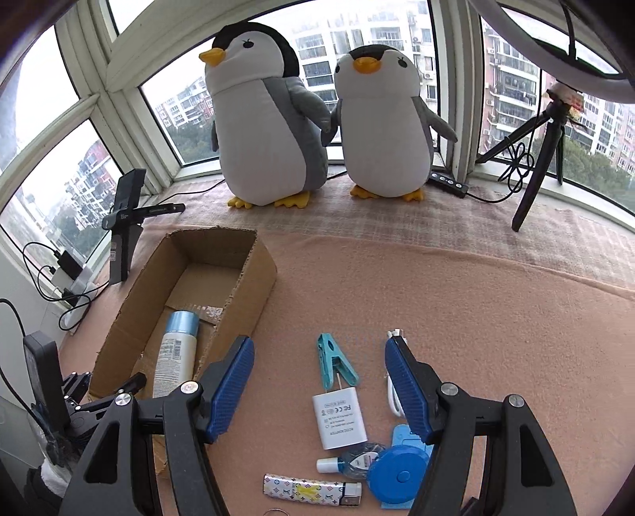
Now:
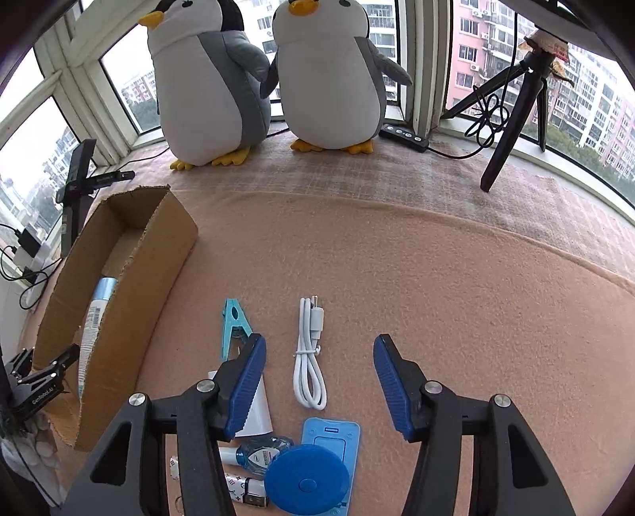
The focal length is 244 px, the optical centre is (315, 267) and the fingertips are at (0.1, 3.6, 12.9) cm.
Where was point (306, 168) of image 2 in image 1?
[368, 215]
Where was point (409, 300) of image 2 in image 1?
[466, 328]
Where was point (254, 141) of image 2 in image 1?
[315, 186]
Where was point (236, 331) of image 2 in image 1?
[334, 360]
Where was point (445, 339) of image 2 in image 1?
[493, 356]
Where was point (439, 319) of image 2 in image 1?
[488, 341]
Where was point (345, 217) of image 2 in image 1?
[410, 261]
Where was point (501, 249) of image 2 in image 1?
[531, 281]
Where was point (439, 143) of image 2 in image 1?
[475, 187]
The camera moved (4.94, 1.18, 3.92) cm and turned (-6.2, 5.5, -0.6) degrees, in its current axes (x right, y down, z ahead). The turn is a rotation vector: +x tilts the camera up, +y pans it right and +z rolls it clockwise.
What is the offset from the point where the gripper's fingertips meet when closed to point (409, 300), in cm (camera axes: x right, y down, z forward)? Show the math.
Same point in image 1: (466, 328)
Lens distortion: too large to triangulate
Depth by eye ≈ 15.7 cm
Right of the camera ≈ 6.4 cm
Down from the camera ≈ 2.3 cm
Offset = (right, down, depth) - fingertips = (6.4, 2.3, 15.7) - (0.1, 3.6, 12.9) = (6.3, -1.3, 2.8) cm
Between the fingers? no
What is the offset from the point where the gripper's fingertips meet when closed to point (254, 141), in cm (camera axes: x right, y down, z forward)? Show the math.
Same point in image 1: (315, 186)
Lens distortion: too large to triangulate
Depth by eye ≈ 27.8 cm
Right of the camera ≈ -7.8 cm
Down from the camera ≈ -16.3 cm
Offset = (right, down, depth) - fingertips = (-7.8, -16.3, 27.8) - (0.1, 3.6, 12.9) = (-7.9, -19.9, 14.9) cm
Between the fingers? no
